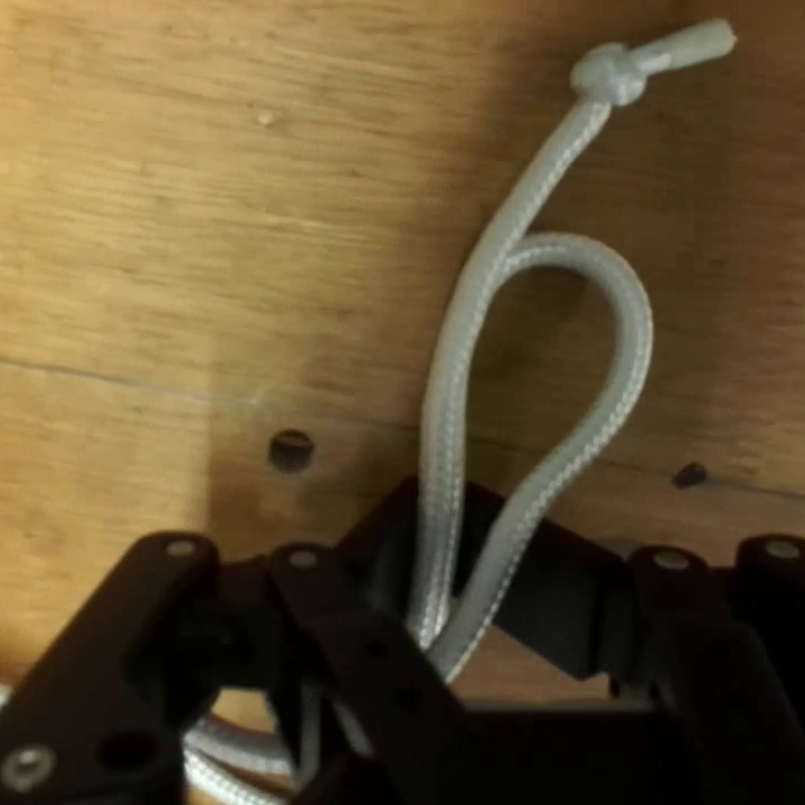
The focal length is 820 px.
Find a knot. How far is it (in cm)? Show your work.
Position in the image: (608, 76)
Edges: (586, 54), (633, 101)
Size in pixels = sqrt((633 - 586)^2 + (101 - 54)^2) = 66 px
Physical size: about 1.2 cm
Depth = focal length * physical size / size in pixels = 820 * 1.2 / 66 = 14.9 cm
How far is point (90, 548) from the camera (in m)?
0.174
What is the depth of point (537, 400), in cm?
16.0
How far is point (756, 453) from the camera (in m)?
0.159
